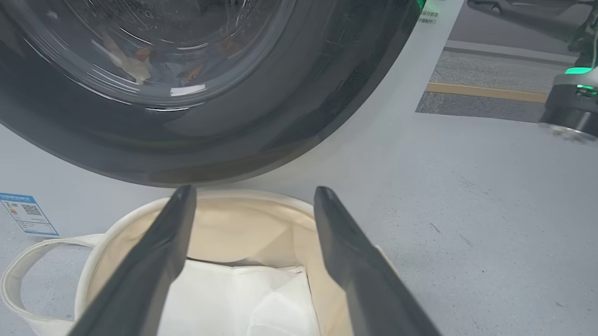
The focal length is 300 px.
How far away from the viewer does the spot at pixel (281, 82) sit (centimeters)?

29.5 centimeters

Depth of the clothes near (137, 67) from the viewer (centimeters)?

34.7 centimeters

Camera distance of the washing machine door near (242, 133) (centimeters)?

32.2 centimeters

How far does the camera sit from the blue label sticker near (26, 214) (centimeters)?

43.2 centimeters

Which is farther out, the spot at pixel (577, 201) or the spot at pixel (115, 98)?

the spot at pixel (577, 201)

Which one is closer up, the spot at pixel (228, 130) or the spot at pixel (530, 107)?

the spot at pixel (228, 130)

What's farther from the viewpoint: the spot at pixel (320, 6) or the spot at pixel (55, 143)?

the spot at pixel (55, 143)

